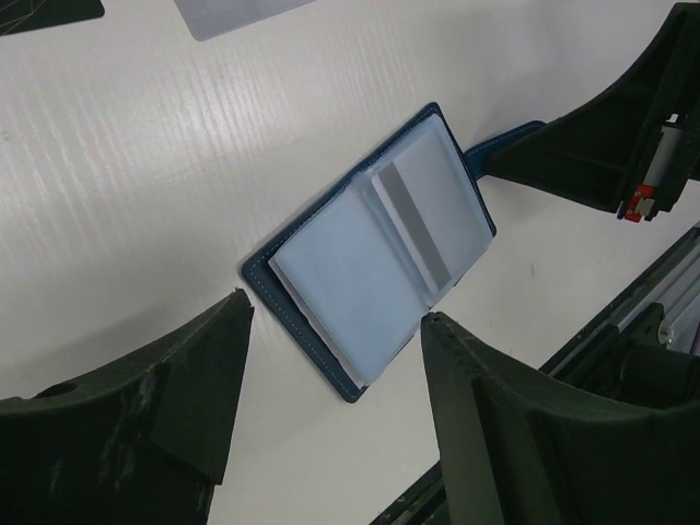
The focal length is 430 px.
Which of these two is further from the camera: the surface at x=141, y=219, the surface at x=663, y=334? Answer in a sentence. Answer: Between the surface at x=141, y=219 and the surface at x=663, y=334, the object deeper in the scene is the surface at x=663, y=334.
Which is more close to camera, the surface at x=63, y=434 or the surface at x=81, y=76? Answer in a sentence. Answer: For the surface at x=63, y=434 versus the surface at x=81, y=76, closer to the camera is the surface at x=63, y=434.
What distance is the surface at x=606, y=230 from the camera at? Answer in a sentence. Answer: Seen from the camera, the surface at x=606, y=230 lies at a depth of 407 millimetres.
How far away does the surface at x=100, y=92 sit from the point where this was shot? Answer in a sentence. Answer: The surface at x=100, y=92 lies at roughly 164 millimetres from the camera.
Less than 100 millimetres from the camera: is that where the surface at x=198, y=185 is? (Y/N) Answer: N
